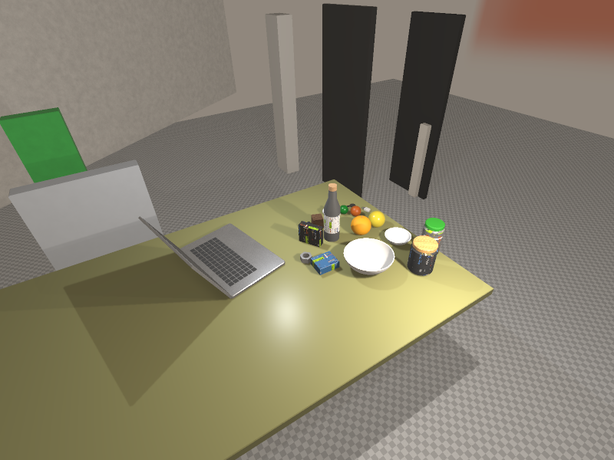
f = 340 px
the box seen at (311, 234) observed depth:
1.25 meters
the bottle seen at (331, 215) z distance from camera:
1.22 meters
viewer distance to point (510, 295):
2.16 meters
